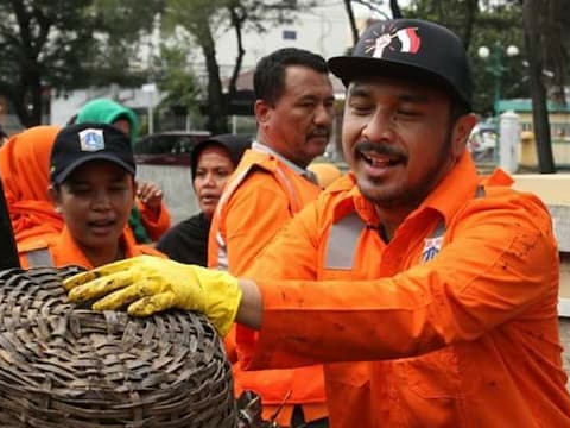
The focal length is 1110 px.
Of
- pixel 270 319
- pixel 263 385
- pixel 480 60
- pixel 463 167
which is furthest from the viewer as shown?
pixel 480 60

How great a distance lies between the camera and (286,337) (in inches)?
81.8

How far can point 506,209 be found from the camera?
2.31 metres

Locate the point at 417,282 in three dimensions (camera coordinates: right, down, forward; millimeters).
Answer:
(255, 132, 2143)

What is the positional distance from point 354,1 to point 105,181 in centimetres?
1438

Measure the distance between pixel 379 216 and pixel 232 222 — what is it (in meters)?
1.12

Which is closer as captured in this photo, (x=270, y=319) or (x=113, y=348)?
(x=113, y=348)

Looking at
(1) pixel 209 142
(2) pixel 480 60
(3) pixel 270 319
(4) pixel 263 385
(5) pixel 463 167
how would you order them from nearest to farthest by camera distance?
(3) pixel 270 319, (5) pixel 463 167, (4) pixel 263 385, (1) pixel 209 142, (2) pixel 480 60

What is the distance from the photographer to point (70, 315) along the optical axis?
1.69 m

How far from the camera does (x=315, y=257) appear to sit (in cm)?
261

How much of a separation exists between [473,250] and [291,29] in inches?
1339

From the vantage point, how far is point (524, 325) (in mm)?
2357

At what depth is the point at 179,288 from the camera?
5.97 ft

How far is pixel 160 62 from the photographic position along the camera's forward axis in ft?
123

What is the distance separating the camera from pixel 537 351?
7.83ft

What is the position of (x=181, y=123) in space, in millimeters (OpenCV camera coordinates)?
(-3917, -3426, 42114)

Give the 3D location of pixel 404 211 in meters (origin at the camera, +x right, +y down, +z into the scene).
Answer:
(0.27, -0.01, 2.50)

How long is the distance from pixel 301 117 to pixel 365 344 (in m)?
2.01

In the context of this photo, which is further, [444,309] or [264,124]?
[264,124]

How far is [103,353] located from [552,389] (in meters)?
1.18

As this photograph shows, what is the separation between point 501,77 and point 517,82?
3578 mm

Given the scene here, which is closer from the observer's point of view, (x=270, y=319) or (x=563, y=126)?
(x=270, y=319)

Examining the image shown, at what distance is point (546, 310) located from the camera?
239cm
